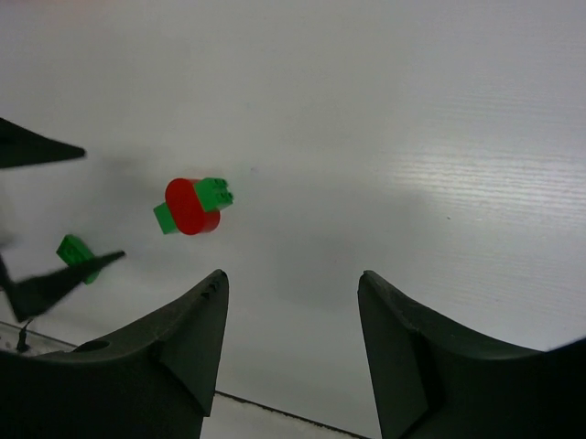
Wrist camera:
The point at (406, 376) or the point at (271, 267): which one is nearer the camera?
1) the point at (406, 376)
2) the point at (271, 267)
1
At what distance from the camera does the point at (201, 264) appear?
1) 1125 millimeters
2) 682 millimeters
3) 413 millimeters
3
Depth reading at the point at (358, 69)?
1) 38 millimeters
2) 80 millimeters
3) 343 millimeters
4) 165 millimeters
3
Taking the point at (381, 380) as the reference, how far behind it is the point at (88, 22) in depth?
1) 324 millimeters
2) 651 millimeters
3) 228 millimeters
4) 459 millimeters
1
Could you work out the distance between the point at (201, 264) and the point at (358, 69)?
1) 510 millimeters
2) 266 millimeters
3) 139 millimeters
2
In three-dimensional space, how far apart are the point at (120, 333) and the point at (271, 267)?
1) 304 millimeters
2) 153 millimeters
1
please estimate depth for the point at (120, 333)
1) 84 millimeters
2) 51 millimeters
3) 226 millimeters
4) 138 millimeters
1
